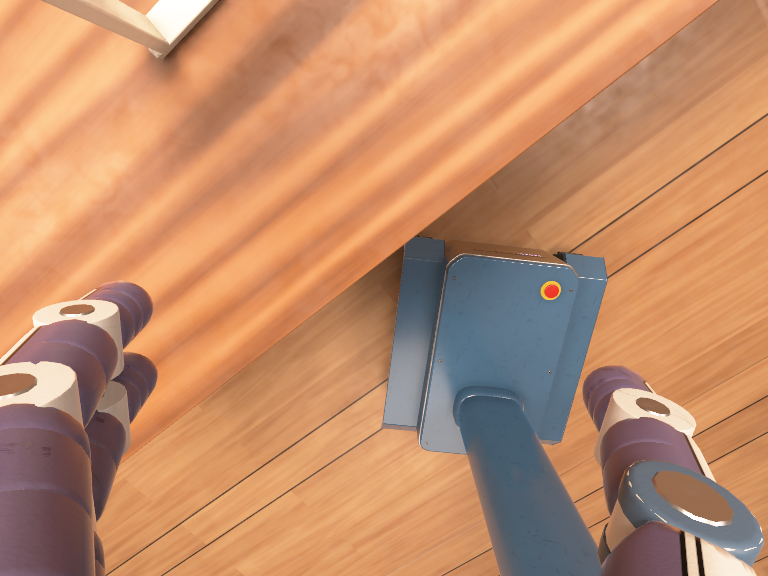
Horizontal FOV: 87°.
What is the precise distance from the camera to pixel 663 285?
48.89 inches

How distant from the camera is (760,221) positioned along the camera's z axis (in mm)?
1178

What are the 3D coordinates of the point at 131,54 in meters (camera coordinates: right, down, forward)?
(-0.224, -0.207, 0.360)

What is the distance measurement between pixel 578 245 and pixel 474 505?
101.7cm

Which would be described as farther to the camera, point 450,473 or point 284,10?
point 450,473

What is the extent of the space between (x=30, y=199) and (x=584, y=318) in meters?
1.108

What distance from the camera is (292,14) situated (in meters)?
0.350

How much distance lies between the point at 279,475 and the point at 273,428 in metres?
0.204

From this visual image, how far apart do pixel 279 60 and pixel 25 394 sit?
0.371 metres

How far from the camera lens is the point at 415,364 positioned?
3.626 ft

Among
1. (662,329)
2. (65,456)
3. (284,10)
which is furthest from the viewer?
(662,329)

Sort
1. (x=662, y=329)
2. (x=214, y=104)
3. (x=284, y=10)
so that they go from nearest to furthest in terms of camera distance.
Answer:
(x=284, y=10)
(x=214, y=104)
(x=662, y=329)

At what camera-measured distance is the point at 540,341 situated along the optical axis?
100.9 cm

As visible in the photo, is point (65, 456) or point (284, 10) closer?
point (65, 456)

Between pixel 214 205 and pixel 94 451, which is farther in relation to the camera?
pixel 214 205

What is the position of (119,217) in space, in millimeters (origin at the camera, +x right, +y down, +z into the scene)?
(-264, -70, 406)

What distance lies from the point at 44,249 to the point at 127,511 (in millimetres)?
1558

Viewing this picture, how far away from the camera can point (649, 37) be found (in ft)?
1.160

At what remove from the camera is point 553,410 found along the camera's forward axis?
114.6cm

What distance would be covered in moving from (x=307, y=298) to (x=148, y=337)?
184 mm

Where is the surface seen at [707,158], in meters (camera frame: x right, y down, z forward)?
(0.894, -0.358, 1.125)

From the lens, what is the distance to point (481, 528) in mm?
1554

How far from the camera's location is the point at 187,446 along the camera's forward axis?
1.442 meters
